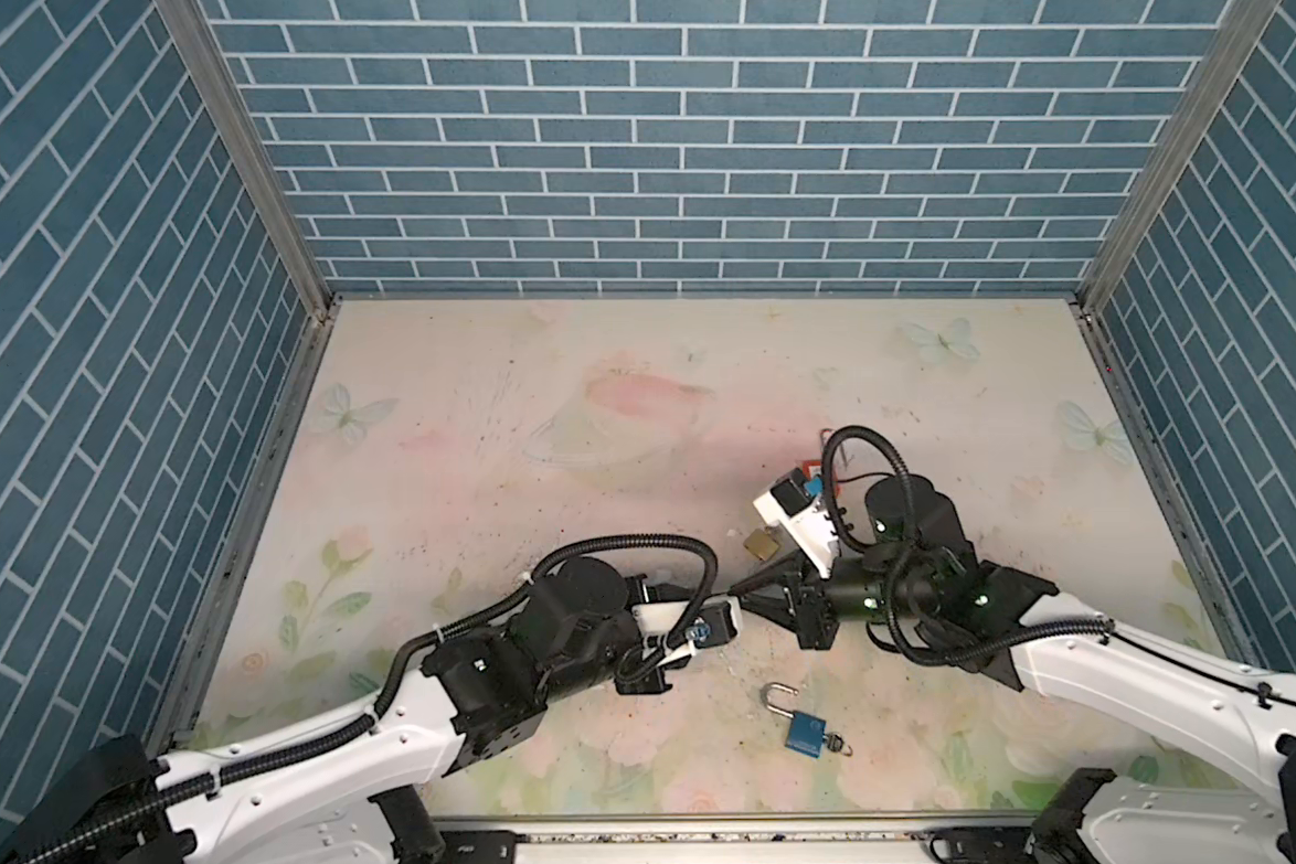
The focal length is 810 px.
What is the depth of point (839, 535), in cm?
72.2
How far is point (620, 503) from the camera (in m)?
1.014
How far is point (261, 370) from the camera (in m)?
1.116
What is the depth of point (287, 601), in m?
0.933
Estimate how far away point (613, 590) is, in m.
0.623
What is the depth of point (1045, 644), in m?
0.569
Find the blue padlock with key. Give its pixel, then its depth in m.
(809, 735), 0.829 m
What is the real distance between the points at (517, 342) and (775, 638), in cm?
55.7
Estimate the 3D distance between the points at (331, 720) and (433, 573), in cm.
44.1
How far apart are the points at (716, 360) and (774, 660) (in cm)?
43.2
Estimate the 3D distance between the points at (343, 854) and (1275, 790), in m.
0.599
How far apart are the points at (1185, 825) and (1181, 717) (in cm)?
12.7
